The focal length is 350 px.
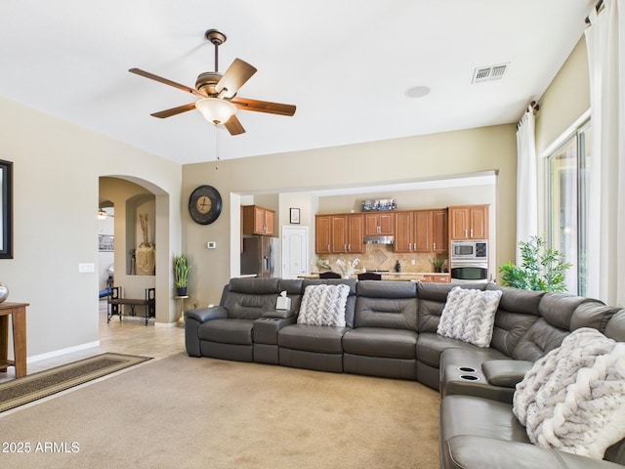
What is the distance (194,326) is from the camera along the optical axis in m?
4.21

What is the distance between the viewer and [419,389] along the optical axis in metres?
3.14

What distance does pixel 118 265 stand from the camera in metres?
7.05

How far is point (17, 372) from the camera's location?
3.40 metres

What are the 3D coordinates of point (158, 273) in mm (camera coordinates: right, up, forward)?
(-2723, -683, 6164)

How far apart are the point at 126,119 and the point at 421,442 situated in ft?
15.0

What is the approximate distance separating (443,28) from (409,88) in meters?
0.94

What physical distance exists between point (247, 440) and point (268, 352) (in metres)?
1.57

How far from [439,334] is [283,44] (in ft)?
9.86

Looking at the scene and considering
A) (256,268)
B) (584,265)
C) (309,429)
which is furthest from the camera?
(256,268)

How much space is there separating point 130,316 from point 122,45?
5.70 m

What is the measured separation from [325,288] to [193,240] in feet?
10.5

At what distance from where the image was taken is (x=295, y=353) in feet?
12.3

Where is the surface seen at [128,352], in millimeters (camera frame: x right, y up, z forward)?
(-2342, -1497, 4430)

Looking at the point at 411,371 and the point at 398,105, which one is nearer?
the point at 411,371

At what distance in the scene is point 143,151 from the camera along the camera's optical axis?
217 inches

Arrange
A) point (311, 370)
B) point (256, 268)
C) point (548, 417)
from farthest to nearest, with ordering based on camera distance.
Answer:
point (256, 268) > point (311, 370) > point (548, 417)

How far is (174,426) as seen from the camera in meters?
2.47

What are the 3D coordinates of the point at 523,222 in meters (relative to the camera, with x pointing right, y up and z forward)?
(2.49, 0.14, 4.10)

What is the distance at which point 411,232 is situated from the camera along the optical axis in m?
8.24

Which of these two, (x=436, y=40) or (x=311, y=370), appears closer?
(x=436, y=40)

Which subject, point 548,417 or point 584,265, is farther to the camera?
point 584,265

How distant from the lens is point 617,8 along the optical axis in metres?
1.97
